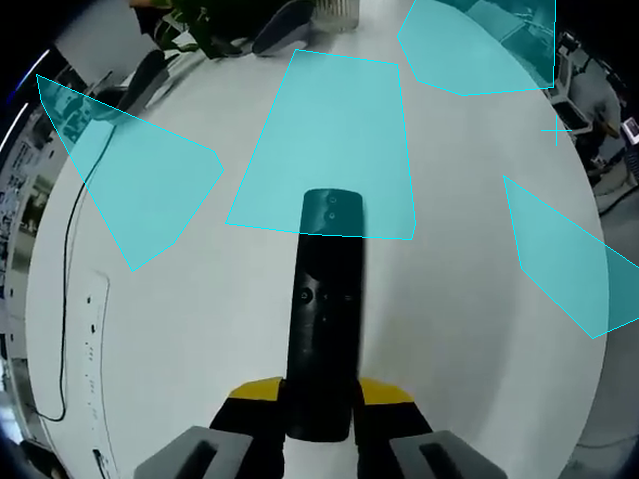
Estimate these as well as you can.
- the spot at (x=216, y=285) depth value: 5.9 inches
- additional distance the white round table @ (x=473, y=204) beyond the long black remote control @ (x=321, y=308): 1.6 inches
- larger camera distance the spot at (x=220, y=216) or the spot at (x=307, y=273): the spot at (x=220, y=216)
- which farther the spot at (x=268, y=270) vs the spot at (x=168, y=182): the spot at (x=168, y=182)
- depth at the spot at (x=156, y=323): 5.7 inches
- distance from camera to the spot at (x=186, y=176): 7.3 inches
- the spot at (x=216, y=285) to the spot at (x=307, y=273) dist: 3.0 inches
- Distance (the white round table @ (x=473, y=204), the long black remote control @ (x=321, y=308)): 5.7 inches
